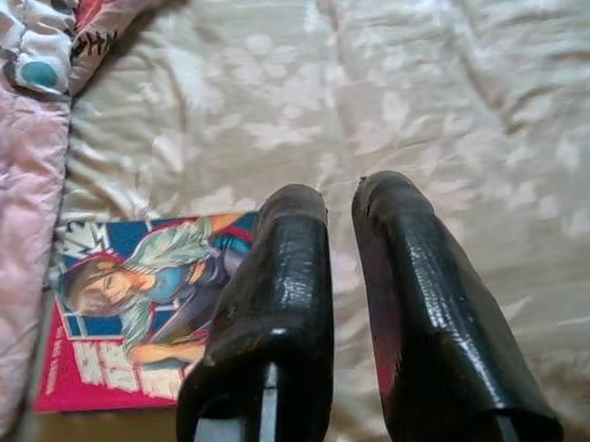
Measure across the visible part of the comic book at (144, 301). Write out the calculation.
Actual size ≈ 14.2 cm
Edge pixels: (141, 222), (149, 406)
Apparent size = √((149 - 141)² + (406 - 222)²) = 184 px
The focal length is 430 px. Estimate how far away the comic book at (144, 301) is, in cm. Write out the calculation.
Distance from the camera = focal length · actual size / apparent size = 430 · 14.2 / 184 = 33.2 cm
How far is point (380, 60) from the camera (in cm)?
42.4
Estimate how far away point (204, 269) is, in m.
0.326
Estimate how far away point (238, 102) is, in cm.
40.7
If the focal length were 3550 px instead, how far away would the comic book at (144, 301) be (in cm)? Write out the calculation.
Distance from the camera = focal length · actual size / apparent size = 3550 · 14.2 / 184 = 274.0 cm
